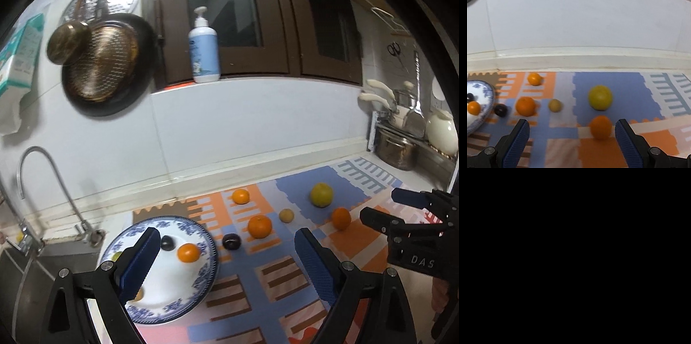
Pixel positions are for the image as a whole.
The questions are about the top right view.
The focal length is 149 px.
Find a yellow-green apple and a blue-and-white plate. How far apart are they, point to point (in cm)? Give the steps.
Yellow-green apple: pixel (600, 97), depth ≈ 27.1 cm
Blue-and-white plate: pixel (482, 117), depth ≈ 25.4 cm
Offset in the image plane ≈ 23.9 cm
Depth offset = 27.1 - 25.4 = 1.7 cm
Total distance = sqrt(offset in the image plane^2 + depth offset^2) = sqrt(23.9^2 + 1.7^2) = 24.0 cm
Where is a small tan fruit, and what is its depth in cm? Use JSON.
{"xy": [555, 105], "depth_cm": 28.3}
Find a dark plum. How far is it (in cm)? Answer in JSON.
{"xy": [468, 97], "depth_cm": 29.0}
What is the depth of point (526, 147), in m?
0.224
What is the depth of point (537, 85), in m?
0.360
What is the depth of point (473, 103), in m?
0.266
